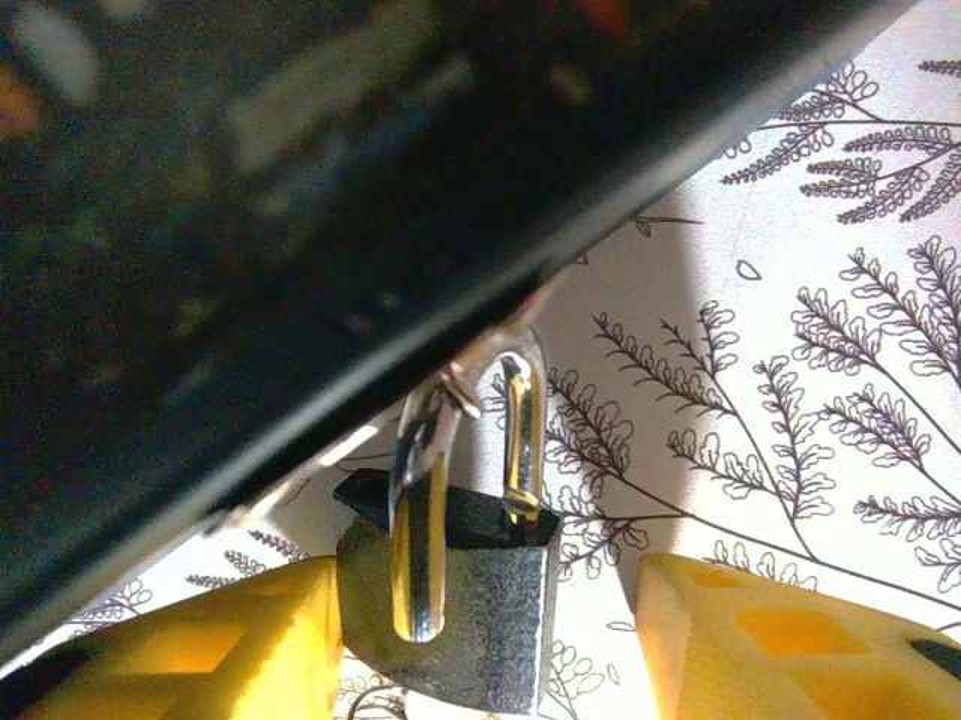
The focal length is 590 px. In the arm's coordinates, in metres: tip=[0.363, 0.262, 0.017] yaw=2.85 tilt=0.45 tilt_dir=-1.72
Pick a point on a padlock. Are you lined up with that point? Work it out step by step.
Padlock: pixel (445, 570)
Spot straight below the gripper: (492, 582)
Offset right in the picture ≈ -0.006 m
Offset up in the picture ≈ 0.007 m
Picture right, in the arm's axes = (cos(yaw), sin(yaw)) = (cos(2.85), sin(2.85)) = (-0.958, 0.287)
Picture up, in the arm's axes = (-sin(yaw), cos(yaw)) = (-0.287, -0.958)
Move = offset right · picture right + offset up · picture up = -0.006 · (-0.958, 0.287) + 0.007 · (-0.287, -0.958) = (0.004, -0.008) m
Target = tip + move = (0.363, 0.262) + (0.004, -0.008) = (0.367, 0.254) m
Distance to move = √(0.004² + (-0.008)²) = 0.009 m
Lined up (within 0.02 m)? 0.009 < 0.02, so yes
